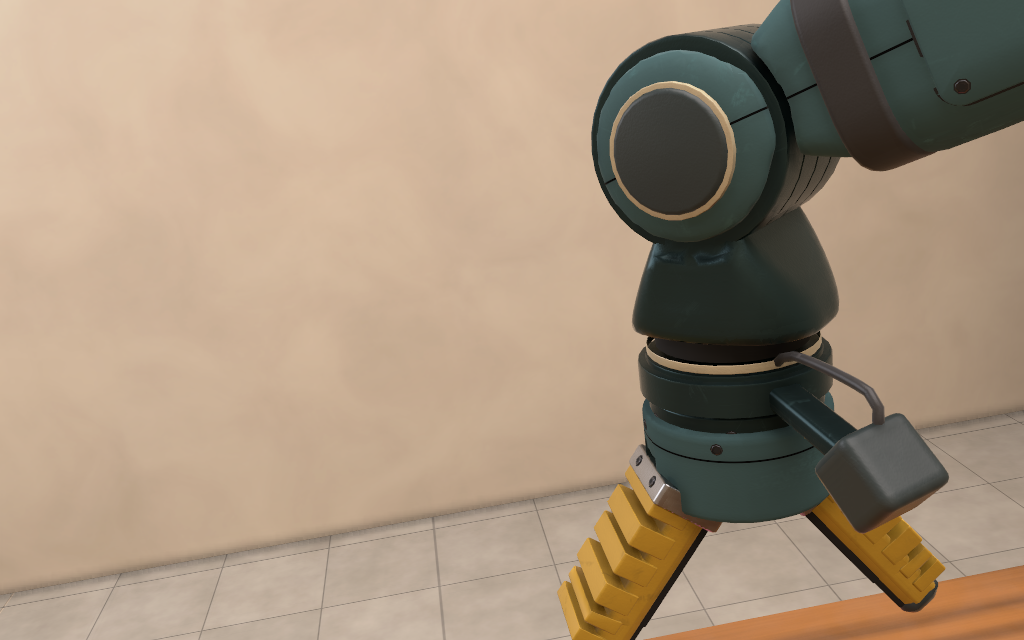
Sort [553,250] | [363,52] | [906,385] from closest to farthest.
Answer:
1. [363,52]
2. [553,250]
3. [906,385]

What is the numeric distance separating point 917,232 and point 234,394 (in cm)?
199.5

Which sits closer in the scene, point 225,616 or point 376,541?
point 225,616

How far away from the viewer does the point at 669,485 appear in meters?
0.329

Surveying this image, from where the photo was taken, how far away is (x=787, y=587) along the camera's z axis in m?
2.143

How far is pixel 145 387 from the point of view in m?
2.478

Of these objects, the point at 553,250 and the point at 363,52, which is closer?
the point at 363,52

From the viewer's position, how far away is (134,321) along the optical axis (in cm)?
242.6

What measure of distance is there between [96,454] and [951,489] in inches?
91.67

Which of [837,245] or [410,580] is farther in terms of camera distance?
[837,245]

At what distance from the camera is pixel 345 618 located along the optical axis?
7.405 feet

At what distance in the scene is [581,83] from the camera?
2.407 metres

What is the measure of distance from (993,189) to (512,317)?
1.439 m

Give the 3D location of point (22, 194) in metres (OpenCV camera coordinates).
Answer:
(-1.234, -0.316, 2.304)

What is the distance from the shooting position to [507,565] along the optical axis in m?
2.391

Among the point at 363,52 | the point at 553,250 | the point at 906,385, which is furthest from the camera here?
the point at 906,385

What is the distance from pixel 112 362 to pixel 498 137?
3.919 ft

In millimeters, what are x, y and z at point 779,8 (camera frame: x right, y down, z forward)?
(79, -91, 268)

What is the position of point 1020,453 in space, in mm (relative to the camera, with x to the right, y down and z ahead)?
(1447, 380, 2600)

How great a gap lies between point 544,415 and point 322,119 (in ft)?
3.372

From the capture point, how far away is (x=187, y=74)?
227.7 centimetres

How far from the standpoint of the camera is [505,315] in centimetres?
255.3

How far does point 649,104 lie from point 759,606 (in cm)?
201.2
